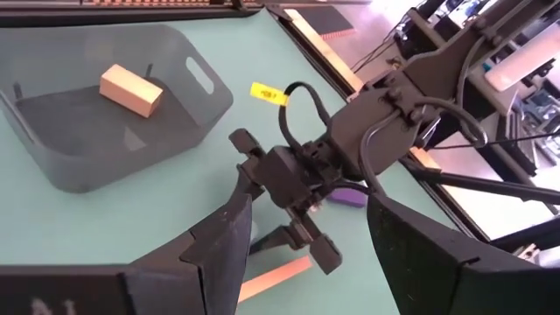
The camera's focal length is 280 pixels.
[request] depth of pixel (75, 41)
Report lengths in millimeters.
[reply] 290 mm.
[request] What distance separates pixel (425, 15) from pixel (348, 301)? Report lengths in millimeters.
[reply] 998 mm.
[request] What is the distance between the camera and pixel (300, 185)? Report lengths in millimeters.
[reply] 246 mm.
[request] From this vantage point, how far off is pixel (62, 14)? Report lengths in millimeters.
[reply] 357 mm.
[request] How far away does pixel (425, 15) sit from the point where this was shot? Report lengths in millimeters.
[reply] 972 mm.
